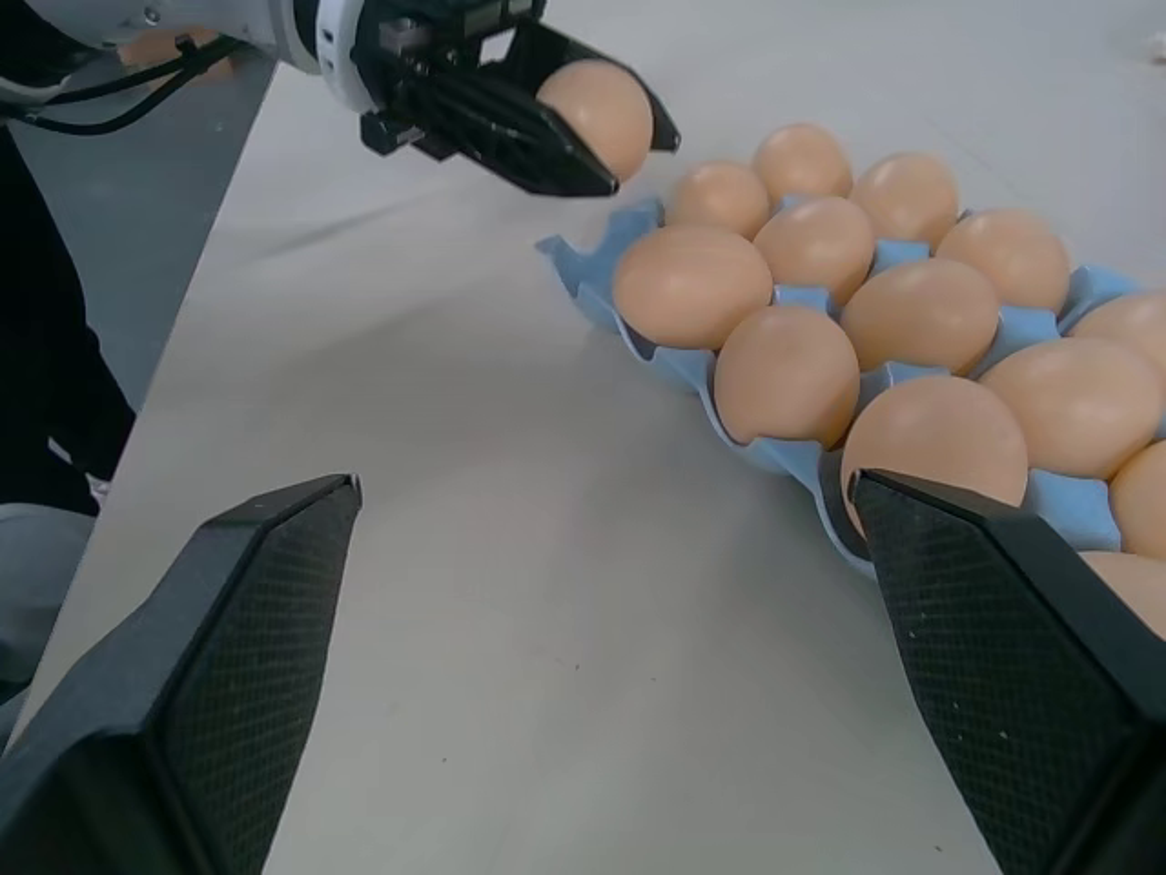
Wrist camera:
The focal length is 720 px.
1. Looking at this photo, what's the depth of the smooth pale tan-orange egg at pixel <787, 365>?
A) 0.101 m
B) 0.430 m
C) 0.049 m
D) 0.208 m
D) 0.208 m
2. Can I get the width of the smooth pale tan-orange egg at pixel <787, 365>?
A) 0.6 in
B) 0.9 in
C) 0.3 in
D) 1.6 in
D) 1.6 in
